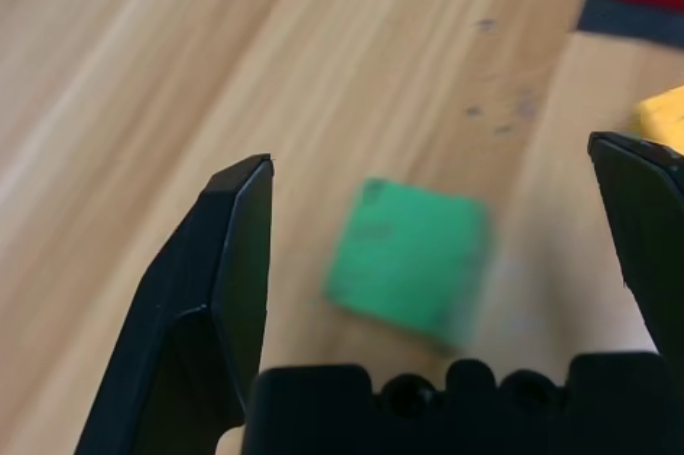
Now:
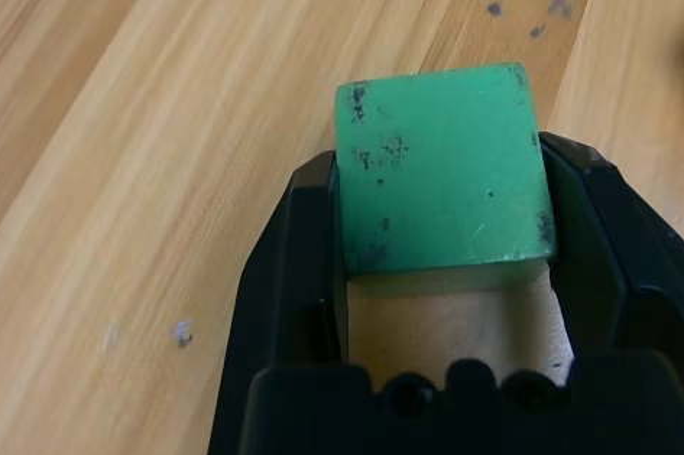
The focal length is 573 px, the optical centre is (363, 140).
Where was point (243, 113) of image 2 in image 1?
[286, 191]
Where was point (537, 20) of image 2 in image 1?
[506, 119]
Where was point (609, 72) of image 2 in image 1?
[558, 160]
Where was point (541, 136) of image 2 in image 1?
[476, 212]
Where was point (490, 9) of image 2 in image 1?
[470, 111]
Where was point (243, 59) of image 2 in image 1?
[288, 151]
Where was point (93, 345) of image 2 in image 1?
hidden
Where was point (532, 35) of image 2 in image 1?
[502, 130]
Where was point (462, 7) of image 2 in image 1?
[449, 110]
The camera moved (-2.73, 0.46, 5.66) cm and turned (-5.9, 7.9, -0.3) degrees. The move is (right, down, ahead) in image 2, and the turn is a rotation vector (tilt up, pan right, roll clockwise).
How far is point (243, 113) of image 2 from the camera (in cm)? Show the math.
In image 1: (286, 191)
Lens distortion: small
Corrected for the turn = (286, 191) rotated by (5.9, -7.9, 0.3) degrees = (204, 132)
Disparity in x = 204 − 243 = -39 px
Pixels from centre = 204 − 363 = -159 px
Depth = (focal length × move right − pixels from centre × move ahead) / disparity = (573 × (-2.73) − (-159) × 5.66) / (-39) = (-1564.29 − (-899.94)) / (-39) = -664.35 / (-39) = 17.0 cm
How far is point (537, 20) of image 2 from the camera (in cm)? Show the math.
In image 1: (506, 119)
Lens distortion: small
Corrected for the turn = (506, 119) rotated by (5.9, -7.9, 0.3) degrees = (425, 61)
Disparity in x = 425 − 537 = -112 px
Pixels from centre = 425 − 363 = 62 px
Depth = (focal length × move right − pixels from centre × move ahead) / disparity = (573 × (-2.73) − 62 × 5.66) / (-112) = (-1564.29 − 350.92) / (-112) = -1915.21 / (-112) = 17.1 cm
